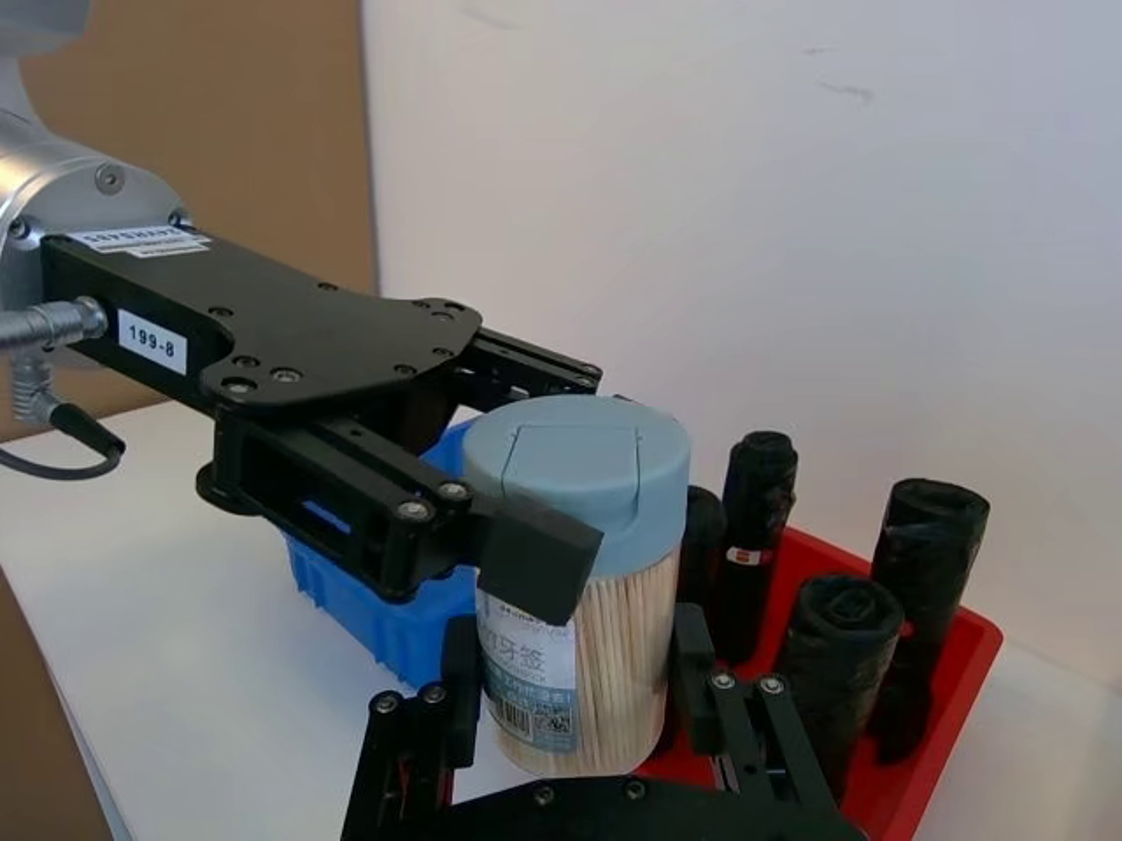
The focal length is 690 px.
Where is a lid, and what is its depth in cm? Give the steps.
Pixel: (605, 459)
Endpoints: (475, 486), (686, 486)
Span in pixels = 686 − 475 = 211 px
True span ≈ 3.5 cm
Depth = focal length × true span ÷ span in pixels = 690 × 3.5 ÷ 211 = 11.4 cm
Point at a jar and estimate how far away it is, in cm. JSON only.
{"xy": [574, 687], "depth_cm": 12.3}
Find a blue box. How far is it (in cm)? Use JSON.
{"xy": [404, 635], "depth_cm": 40.4}
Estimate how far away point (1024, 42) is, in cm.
39.4
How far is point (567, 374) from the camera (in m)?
0.186
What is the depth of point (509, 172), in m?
0.706
